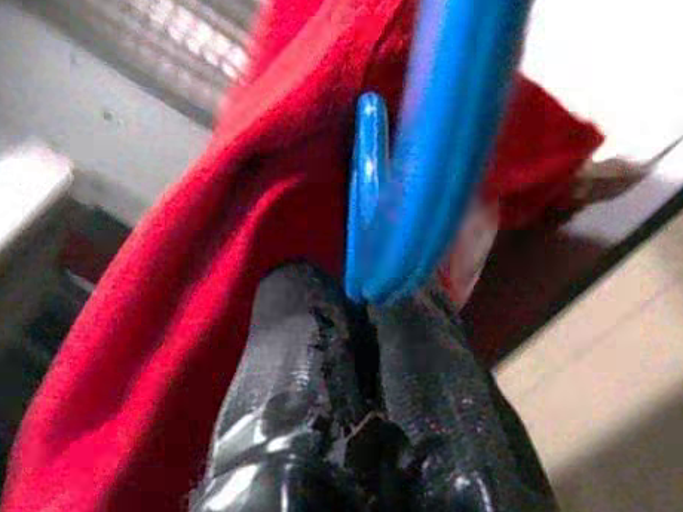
Distance of pixel [180, 334] from the lens, in centimetres? Return JSON.
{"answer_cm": 10}

Give me the range from the camera to pixel [391, 404]. Measure in centimetres. Return JSON.
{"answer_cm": 6}

Where along the depth axis is pixel [358, 419], counting from the camera, in centimetres? Return JSON.
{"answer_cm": 6}

Give the depth of pixel [343, 40] relative to the camera. Measure in centimetres. Return JSON.
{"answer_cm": 10}

So how far away from us is pixel [652, 141] in this picture, in centimetres? Return JSON.
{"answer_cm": 45}

What is the depth value of pixel [637, 64], in centimetres? Return JSON.
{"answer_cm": 49}

What's the z-distance of pixel [165, 359] from the camera, in centimetres? Return JSON.
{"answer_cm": 10}

what is distance between pixel [652, 141] and pixel [358, 419]
Measure in centimetres. Return JSON.
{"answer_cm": 46}

